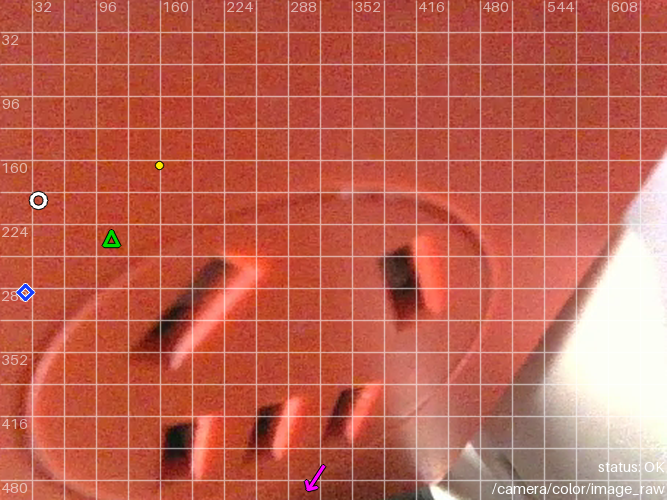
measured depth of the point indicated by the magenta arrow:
56 mm.
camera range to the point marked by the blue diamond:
38 mm.
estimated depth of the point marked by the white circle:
35 mm.
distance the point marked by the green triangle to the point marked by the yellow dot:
6 mm.
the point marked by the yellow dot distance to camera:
35 mm.
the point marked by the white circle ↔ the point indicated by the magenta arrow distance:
38 mm.
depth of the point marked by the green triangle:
37 mm.
